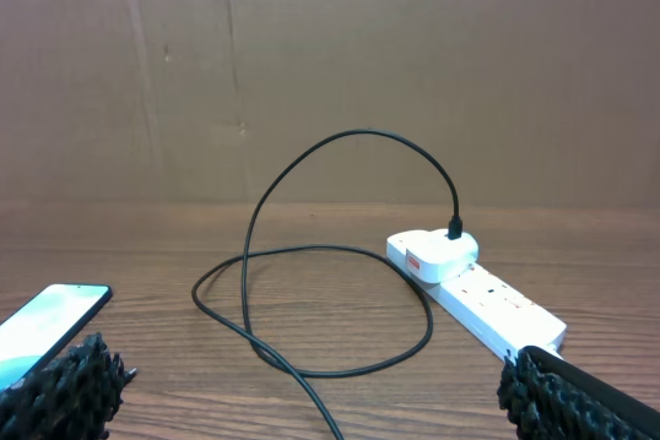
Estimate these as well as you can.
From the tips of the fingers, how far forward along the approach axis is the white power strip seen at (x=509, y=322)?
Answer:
around 7.7 in
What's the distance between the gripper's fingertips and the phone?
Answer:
around 14.9 in
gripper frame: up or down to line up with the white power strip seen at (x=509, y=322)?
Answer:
down
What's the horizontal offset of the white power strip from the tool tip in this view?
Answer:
right: 6.2 in
